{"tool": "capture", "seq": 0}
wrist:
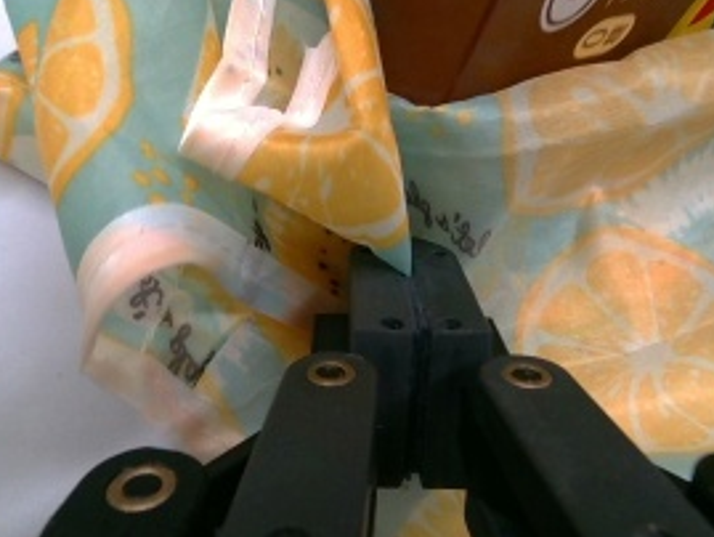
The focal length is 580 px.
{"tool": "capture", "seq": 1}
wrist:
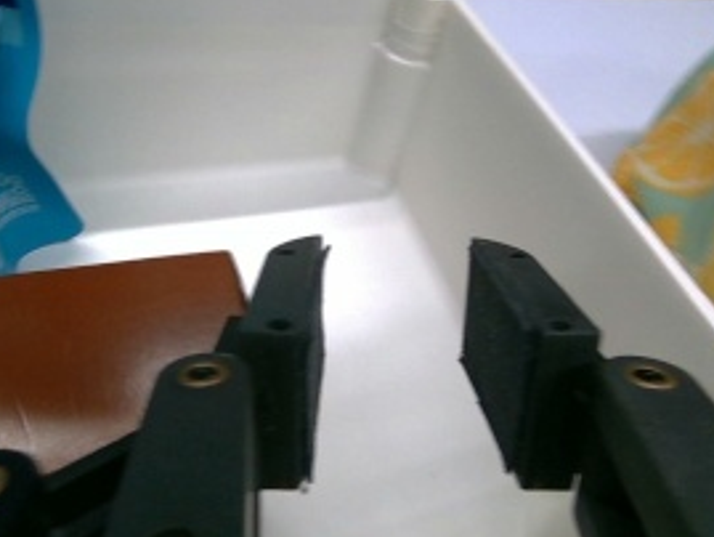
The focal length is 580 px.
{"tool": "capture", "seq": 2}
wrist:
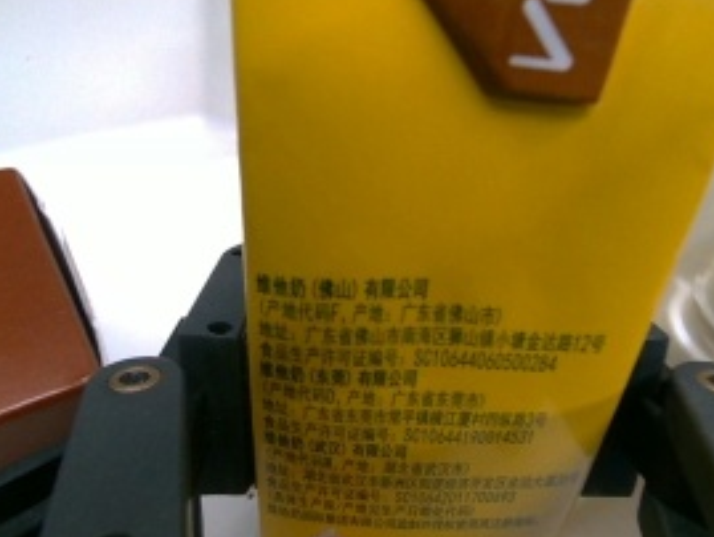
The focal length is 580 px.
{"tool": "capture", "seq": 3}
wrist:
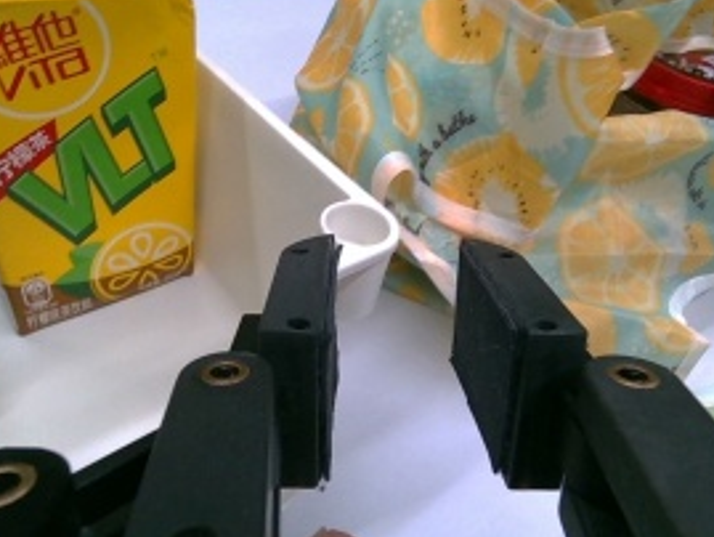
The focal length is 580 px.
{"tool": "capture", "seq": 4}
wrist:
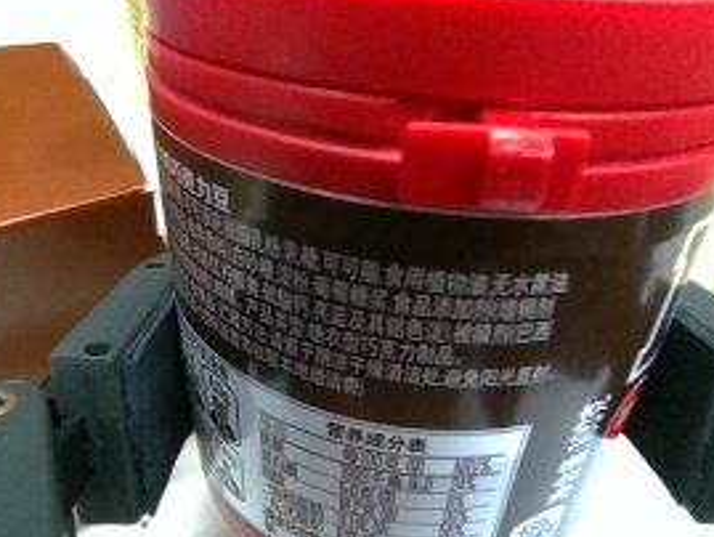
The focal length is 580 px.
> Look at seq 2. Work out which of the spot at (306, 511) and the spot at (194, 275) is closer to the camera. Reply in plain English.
It looks like the spot at (306, 511) is nearer.
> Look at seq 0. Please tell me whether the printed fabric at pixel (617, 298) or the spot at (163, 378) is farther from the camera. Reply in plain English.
The printed fabric at pixel (617, 298) is the farther one.
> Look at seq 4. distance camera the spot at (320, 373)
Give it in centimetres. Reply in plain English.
Looks like 5.1 cm.
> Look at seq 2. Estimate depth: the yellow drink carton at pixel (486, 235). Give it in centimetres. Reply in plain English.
Maybe 4.7 cm.
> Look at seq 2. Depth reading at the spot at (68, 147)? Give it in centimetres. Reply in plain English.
18.7 cm from the camera.
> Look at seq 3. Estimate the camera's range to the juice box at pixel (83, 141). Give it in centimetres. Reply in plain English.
Looks like 15.9 cm.
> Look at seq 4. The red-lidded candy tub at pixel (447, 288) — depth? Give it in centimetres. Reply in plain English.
It's about 4.5 cm away.
